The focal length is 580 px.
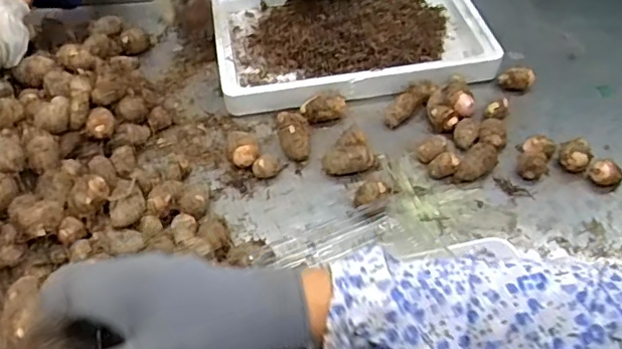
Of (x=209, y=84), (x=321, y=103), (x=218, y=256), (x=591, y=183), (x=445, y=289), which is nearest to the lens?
(x=445, y=289)

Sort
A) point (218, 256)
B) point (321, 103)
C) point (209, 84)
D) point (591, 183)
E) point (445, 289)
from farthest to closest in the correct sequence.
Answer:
point (209, 84)
point (321, 103)
point (591, 183)
point (218, 256)
point (445, 289)

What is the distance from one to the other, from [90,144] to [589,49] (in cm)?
79.1

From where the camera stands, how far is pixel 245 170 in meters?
0.829

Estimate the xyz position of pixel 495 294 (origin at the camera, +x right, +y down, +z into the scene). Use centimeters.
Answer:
(9.9, 6.4, 32.2)

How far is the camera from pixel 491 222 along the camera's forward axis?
771mm

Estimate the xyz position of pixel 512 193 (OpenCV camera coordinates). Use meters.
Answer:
(0.271, 0.025, 0.797)

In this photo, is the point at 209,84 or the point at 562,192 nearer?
the point at 562,192

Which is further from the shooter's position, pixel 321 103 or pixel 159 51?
pixel 159 51

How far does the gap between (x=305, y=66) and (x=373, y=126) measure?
0.533 ft

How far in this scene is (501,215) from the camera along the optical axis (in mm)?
777

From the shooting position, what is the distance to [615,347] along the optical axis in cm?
30.9

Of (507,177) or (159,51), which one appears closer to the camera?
(507,177)

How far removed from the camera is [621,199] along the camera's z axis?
778 millimetres

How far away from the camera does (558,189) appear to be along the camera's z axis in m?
0.801

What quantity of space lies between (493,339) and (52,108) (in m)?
0.680

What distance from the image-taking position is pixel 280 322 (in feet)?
0.988

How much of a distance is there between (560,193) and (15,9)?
826 mm

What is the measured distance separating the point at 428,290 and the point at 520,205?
51.1cm

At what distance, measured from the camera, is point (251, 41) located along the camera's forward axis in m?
1.005

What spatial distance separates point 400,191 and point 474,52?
0.302 meters

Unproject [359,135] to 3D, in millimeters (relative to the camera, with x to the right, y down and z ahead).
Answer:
(70, -58, 848)

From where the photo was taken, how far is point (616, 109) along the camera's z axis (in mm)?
880
